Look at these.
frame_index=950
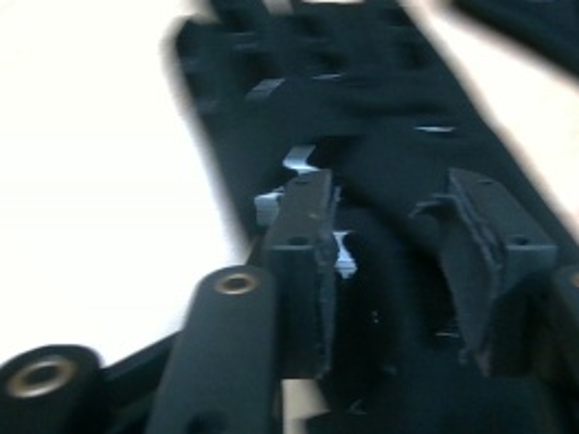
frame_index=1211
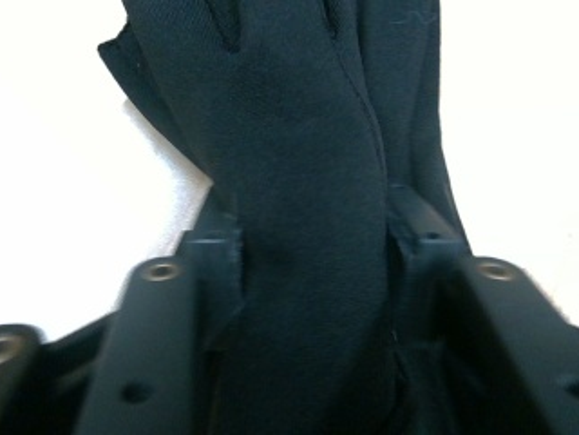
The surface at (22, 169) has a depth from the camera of 11.3 cm.
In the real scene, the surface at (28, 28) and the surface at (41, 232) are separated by 6.7 cm, point to point.
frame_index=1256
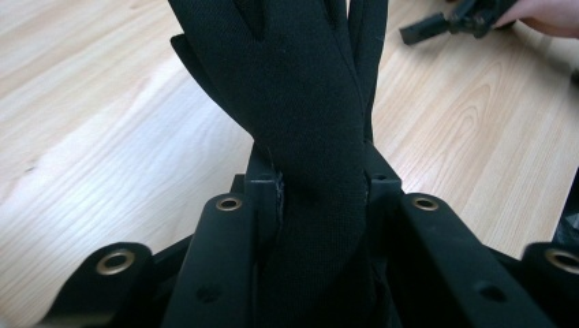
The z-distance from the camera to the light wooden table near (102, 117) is 22.4 cm.
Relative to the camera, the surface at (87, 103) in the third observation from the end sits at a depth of 17.0 cm.
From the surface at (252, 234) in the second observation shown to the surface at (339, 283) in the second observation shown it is 2.3 cm.
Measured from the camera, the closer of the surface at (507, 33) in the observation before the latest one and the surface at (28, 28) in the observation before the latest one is the surface at (28, 28) in the observation before the latest one.
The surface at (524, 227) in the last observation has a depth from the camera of 26.2 cm.
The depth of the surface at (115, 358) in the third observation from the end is 13.4 cm.
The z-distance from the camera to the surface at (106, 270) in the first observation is 14.5 cm.
